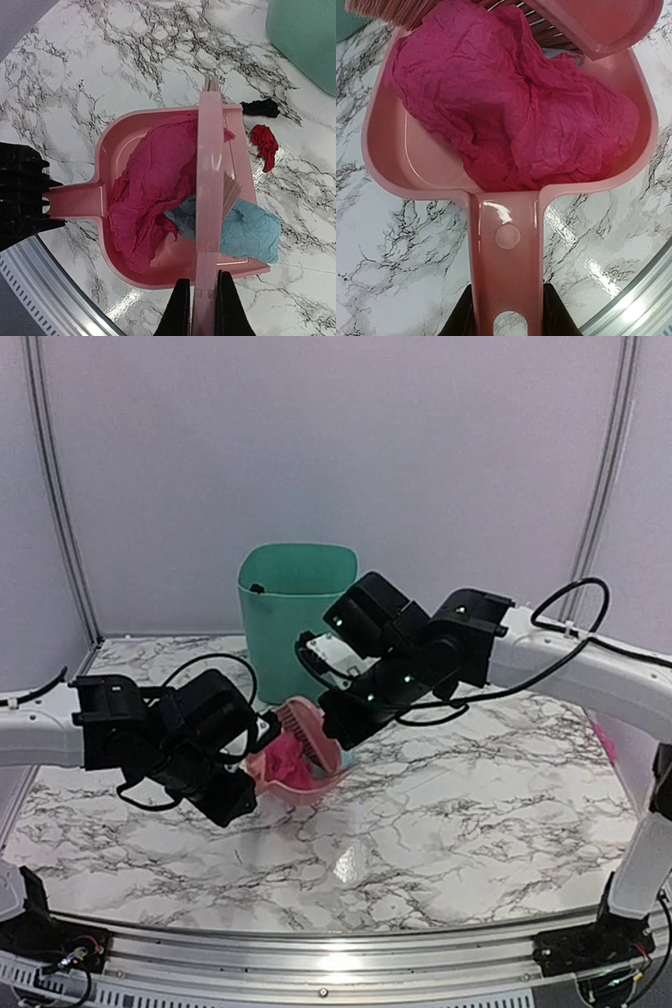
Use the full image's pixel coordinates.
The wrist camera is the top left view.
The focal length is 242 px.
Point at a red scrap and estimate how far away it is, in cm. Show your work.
Location: (265, 143)
Opposite edges: (257, 125), (274, 166)
Span in the image = sqrt((274 - 257)**2 + (166 - 125)**2) = 44 px
Physical span ~ 5.6 cm
Distance from the camera = focal length * physical span / span in the image = 242 * 5.6 / 44 = 30.8 cm
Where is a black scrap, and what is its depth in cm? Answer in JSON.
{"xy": [261, 108], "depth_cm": 30.4}
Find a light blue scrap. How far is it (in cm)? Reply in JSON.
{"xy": [252, 231], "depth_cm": 16.5}
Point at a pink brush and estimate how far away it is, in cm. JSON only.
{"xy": [209, 182], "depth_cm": 8.5}
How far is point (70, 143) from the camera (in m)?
0.331
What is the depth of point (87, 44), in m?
0.360
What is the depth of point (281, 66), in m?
0.317
